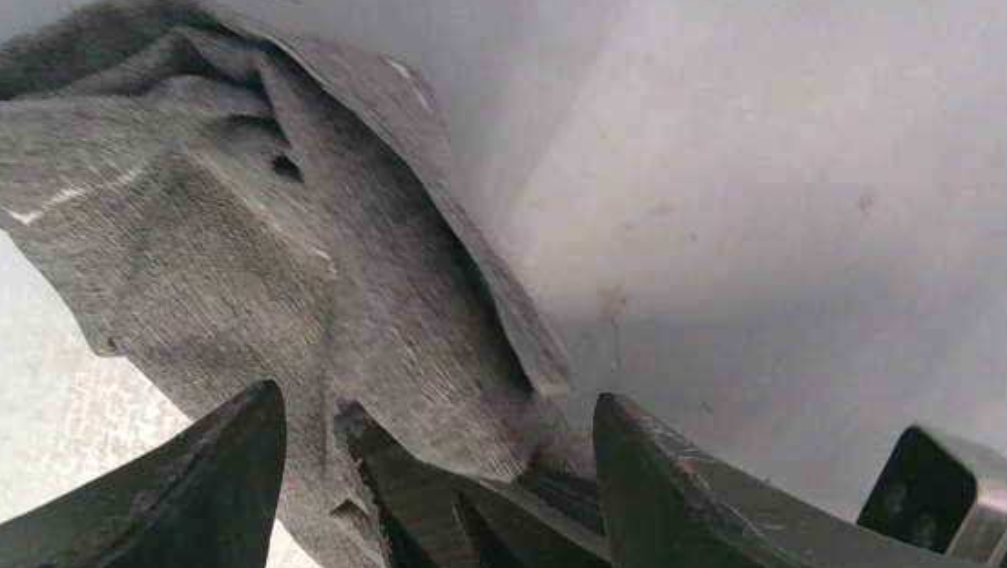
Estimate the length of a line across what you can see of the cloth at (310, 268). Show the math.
Actual size: about 12.7 cm
Edge pixels: (64, 20), (517, 476)
Size in the image = sqrt((517 - 64)^2 + (476 - 20)^2) = 643 px
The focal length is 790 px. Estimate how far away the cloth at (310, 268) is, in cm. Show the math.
Distance from the camera = focal length * actual size / size in the image = 790 * 12.7 / 643 = 15.6 cm
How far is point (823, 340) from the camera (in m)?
0.235
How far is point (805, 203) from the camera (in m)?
0.204
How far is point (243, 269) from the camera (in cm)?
19.2
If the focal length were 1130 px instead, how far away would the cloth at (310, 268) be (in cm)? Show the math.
Distance from the camera = focal length * actual size / size in the image = 1130 * 12.7 / 643 = 22.3 cm
